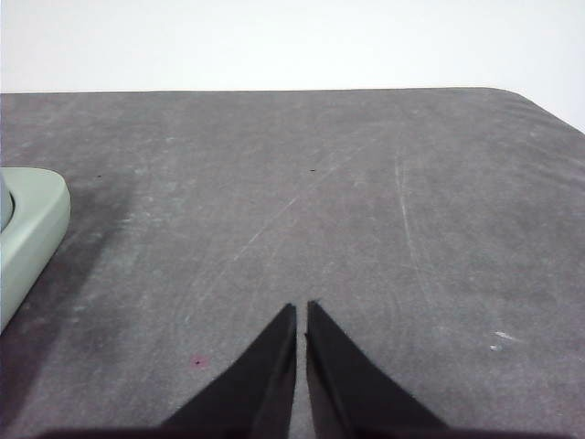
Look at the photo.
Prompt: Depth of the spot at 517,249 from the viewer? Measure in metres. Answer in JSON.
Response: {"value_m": 0.345}

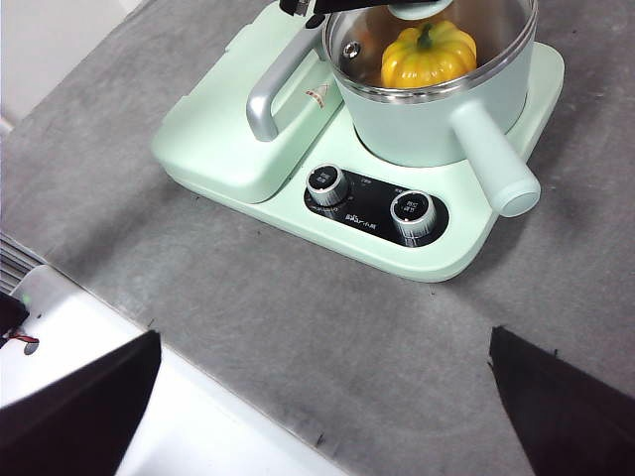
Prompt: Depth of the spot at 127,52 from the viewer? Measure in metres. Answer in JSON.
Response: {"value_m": 0.787}

